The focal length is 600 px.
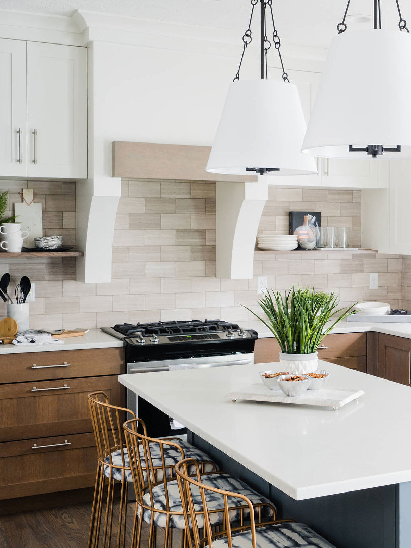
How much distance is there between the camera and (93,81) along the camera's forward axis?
353 cm

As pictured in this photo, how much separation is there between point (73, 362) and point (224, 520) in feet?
6.23

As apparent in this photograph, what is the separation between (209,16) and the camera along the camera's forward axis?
348 cm

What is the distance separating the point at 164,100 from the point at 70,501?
242cm

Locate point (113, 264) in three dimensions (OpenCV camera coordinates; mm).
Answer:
(-616, -61, 4020)

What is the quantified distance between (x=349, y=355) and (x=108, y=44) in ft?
8.24

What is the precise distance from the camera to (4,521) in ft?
10.5

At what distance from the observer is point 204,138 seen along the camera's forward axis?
379 cm

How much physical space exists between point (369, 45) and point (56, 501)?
293 centimetres

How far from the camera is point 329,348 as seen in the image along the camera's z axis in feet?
13.2

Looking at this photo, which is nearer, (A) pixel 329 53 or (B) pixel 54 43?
(A) pixel 329 53

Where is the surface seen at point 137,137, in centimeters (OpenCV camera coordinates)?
(-41, -82, 363)

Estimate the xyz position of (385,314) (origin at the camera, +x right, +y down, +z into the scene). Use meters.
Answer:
(1.31, 0.29, 4.40)

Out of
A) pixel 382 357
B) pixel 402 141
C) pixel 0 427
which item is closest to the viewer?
pixel 402 141

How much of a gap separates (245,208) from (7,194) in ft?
4.91

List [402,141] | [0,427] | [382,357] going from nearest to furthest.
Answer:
[402,141] → [0,427] → [382,357]

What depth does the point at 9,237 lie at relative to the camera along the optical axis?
3.59m

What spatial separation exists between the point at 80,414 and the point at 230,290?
1.45m

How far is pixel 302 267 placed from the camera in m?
4.55

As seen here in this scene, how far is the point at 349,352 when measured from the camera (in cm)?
408

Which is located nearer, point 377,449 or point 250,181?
point 377,449

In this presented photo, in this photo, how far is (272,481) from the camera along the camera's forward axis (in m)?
1.45

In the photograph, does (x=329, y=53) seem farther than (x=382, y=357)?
No
